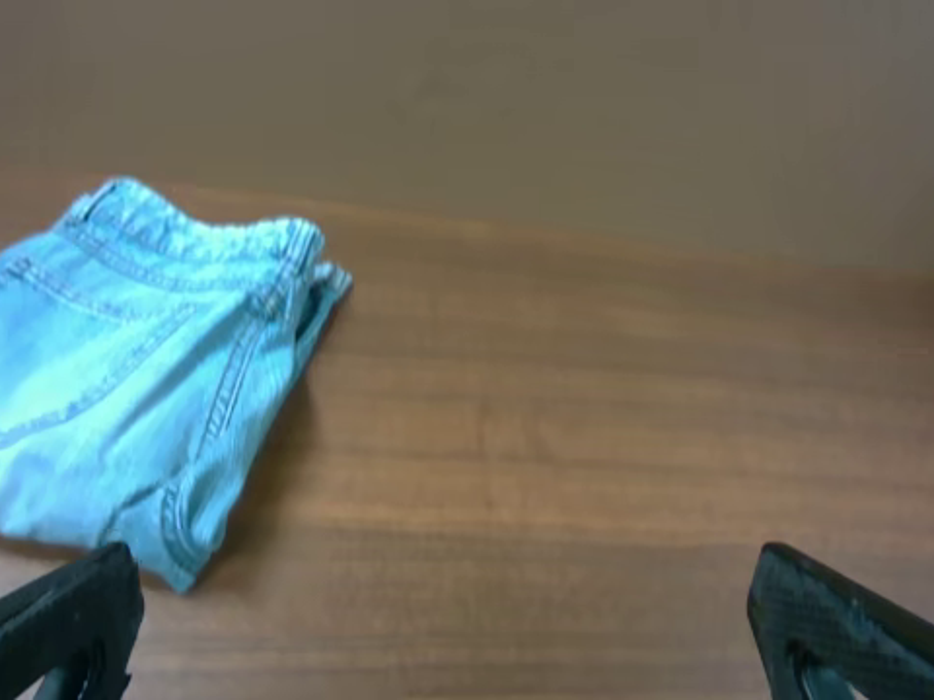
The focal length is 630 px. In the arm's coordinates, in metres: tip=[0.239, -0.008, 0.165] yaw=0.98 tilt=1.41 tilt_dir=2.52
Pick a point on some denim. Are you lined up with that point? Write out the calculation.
Denim: at (63, 389)
Where the gripper would land if lowered straight down: below the image
Offset right in the image ≈ -0.169 m
Offset up in the image ≈ 0.183 m
Image right, in the arm's axes = (cos(yaw), sin(yaw)) = (cos(0.98), sin(0.98)) = (0.557, 0.830)
Image up, in the arm's axes = (-sin(yaw), cos(yaw)) = (-0.830, 0.557)
Move = offset right × image right + offset up × image up = -0.169 × (0.557, 0.830) + 0.183 × (-0.830, 0.557) = (-0.246, -0.038) m
Target = tip + move = (0.239, -0.008) + (-0.246, -0.038) = (-0.007, -0.046) m
Distance to move = √((-0.246)² + (-0.038)²) = 0.249 m
Lined up (within 0.02 m)? 0.249 ≥ 0.02, so no
